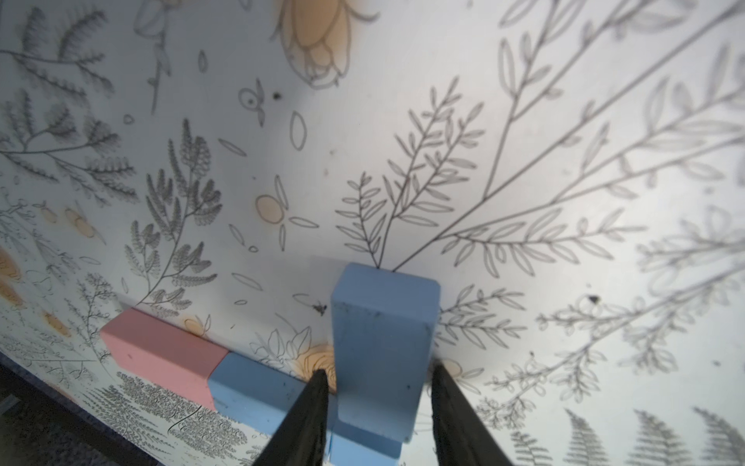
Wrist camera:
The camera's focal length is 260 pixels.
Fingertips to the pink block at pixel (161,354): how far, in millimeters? 102 millimetres
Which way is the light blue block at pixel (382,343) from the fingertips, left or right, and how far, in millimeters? 2 millimetres to the right
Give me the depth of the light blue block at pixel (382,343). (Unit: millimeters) 74 millimetres
